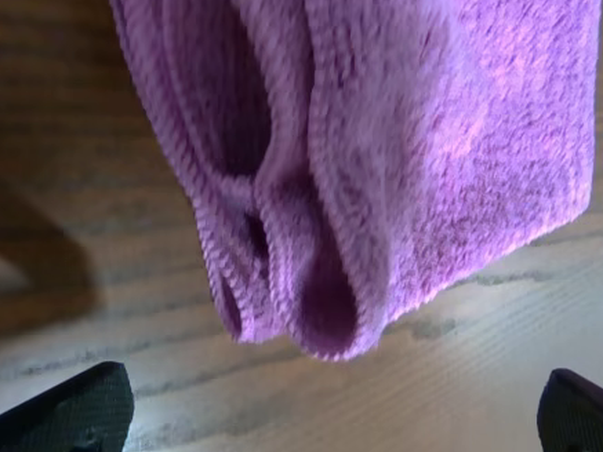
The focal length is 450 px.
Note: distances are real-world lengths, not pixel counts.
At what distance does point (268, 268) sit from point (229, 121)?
3.4 centimetres

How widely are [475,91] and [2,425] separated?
0.127 metres

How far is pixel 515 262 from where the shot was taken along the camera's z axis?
0.213 meters

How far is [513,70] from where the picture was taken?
0.432 ft

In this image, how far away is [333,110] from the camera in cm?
8.5

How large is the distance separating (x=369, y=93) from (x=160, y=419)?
0.104 metres

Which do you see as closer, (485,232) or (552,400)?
(552,400)

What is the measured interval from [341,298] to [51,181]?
7.0cm

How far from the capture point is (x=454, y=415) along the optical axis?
0.209m

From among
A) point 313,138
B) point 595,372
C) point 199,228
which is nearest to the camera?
point 313,138

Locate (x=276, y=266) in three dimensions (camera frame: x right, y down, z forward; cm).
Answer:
(-0.5, 0.9, 10.3)

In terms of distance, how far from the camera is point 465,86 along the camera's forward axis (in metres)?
0.117

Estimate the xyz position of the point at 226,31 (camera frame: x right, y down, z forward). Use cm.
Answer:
(-1.4, -3.8, 8.8)

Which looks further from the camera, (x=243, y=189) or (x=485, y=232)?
(x=485, y=232)

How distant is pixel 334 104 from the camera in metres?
0.084

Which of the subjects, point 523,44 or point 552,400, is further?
point 523,44

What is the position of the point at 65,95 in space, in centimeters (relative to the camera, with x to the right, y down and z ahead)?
(-5.1, -2.8, 10.1)

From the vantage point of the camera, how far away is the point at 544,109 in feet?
0.463

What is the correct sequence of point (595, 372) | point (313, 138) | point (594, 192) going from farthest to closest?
point (595, 372) → point (594, 192) → point (313, 138)

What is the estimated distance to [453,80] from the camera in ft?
0.364

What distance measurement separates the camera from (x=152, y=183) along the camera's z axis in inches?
4.51

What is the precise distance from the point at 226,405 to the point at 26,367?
0.056m

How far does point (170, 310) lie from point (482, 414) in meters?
0.179
